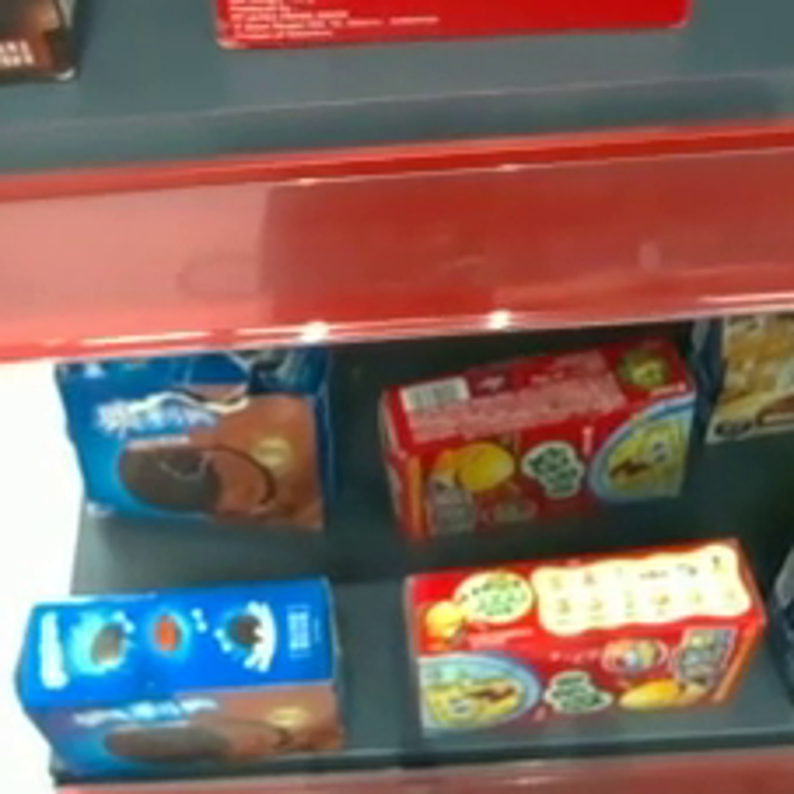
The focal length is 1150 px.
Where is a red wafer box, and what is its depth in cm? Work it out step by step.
Pixel: (620, 631)
Opposite edges: (416, 657), (760, 617)
Size in pixels = sqrt((760 - 416)^2 + (657 - 617)^2) = 346 px
Physical size: about 13.4 cm
Depth = focal length * physical size / size in pixels = 1150 * 13.4 / 346 = 44.5 cm
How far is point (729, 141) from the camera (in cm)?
19.8
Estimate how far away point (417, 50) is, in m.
0.207
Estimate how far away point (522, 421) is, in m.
0.497
